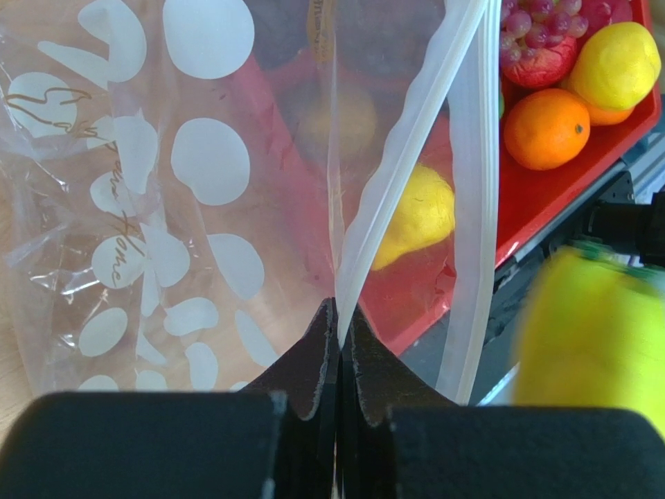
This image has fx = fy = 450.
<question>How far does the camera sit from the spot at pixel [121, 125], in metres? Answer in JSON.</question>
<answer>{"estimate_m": 0.262}</answer>
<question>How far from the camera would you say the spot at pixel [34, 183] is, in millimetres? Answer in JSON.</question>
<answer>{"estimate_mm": 252}</answer>
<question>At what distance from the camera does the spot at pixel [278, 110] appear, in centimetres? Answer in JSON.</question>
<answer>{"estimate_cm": 28.8}</answer>
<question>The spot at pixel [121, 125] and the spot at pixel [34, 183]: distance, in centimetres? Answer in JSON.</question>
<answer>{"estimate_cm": 5.7}</answer>
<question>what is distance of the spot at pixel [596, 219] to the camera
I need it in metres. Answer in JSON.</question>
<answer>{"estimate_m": 0.529}</answer>
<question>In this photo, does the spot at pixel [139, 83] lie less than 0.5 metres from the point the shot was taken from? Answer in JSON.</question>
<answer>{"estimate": true}</answer>
